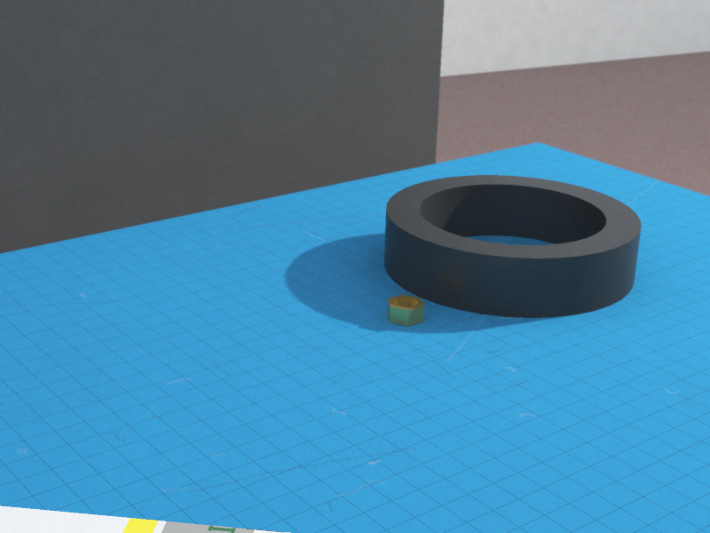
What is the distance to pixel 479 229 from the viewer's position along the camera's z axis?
51.8 centimetres

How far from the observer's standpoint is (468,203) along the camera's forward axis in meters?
0.51

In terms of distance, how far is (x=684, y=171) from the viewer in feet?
10.52

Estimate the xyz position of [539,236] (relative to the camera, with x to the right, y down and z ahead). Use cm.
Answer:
(8.2, -1.3, 51.5)

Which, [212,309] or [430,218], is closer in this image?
[212,309]

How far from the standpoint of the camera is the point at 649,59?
4.66 metres

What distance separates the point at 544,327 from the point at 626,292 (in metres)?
0.05

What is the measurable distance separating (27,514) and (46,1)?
0.33 metres

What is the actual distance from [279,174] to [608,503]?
401 millimetres

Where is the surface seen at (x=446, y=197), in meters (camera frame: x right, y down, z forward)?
(0.040, -0.030, 0.504)

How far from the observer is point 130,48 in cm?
60.1

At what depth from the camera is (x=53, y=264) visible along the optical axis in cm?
47.4

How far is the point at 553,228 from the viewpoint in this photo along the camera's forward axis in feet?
1.67

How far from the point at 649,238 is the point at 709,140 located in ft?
10.38

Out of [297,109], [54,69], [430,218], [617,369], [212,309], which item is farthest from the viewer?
[297,109]

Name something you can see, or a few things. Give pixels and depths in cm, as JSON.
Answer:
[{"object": "nut", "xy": [405, 310], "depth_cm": 42.4}]

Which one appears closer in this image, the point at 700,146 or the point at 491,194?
the point at 491,194

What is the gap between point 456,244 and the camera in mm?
439
